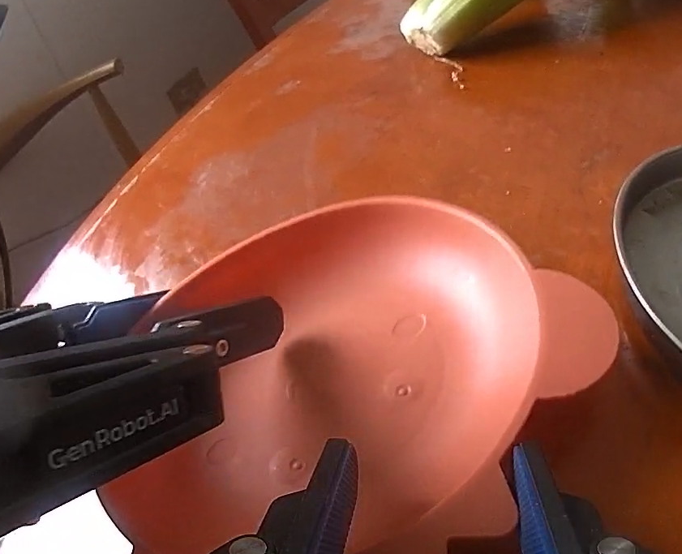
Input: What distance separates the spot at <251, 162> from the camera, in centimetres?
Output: 29 centimetres
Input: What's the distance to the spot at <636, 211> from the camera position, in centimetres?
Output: 18 centimetres
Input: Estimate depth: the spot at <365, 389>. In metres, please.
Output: 0.15 metres
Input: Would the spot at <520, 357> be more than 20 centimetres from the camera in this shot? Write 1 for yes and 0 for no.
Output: 0
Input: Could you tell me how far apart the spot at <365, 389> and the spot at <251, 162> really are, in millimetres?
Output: 185 millimetres
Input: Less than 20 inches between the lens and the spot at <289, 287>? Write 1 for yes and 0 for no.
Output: 1
